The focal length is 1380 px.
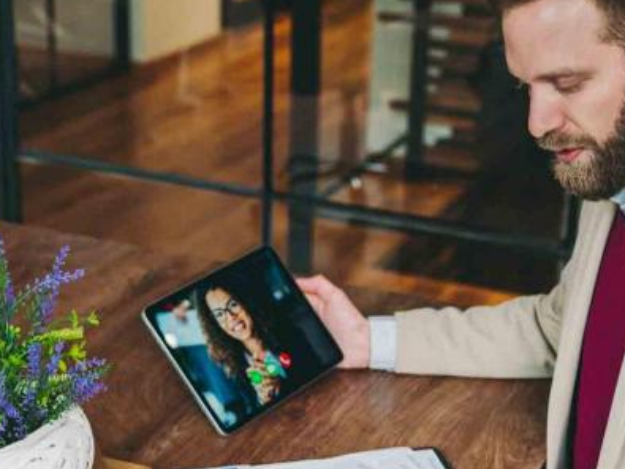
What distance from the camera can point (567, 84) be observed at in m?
1.79

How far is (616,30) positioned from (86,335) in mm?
932

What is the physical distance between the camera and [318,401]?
1967 mm

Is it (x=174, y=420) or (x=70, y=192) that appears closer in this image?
(x=174, y=420)

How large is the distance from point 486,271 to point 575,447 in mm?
2034

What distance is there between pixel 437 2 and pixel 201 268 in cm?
153

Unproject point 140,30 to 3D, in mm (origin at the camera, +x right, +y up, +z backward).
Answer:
(-526, 621, -4240)

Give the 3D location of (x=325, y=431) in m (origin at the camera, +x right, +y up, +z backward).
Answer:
(0.02, -0.27, -1.88)

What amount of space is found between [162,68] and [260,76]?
0.45m

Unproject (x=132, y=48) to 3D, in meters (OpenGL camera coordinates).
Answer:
(-0.55, 0.57, -4.24)

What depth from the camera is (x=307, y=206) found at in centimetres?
406

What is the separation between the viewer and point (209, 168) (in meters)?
4.12

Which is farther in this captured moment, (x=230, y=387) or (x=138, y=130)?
(x=138, y=130)

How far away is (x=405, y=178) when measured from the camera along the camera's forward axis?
3.95m

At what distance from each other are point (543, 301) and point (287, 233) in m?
2.02

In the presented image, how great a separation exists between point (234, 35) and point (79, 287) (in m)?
1.74

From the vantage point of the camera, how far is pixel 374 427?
1895 mm

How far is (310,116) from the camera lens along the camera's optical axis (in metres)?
3.96

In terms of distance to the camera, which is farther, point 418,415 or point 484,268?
point 484,268

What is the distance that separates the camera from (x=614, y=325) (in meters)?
1.93

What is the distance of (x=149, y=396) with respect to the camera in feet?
6.42
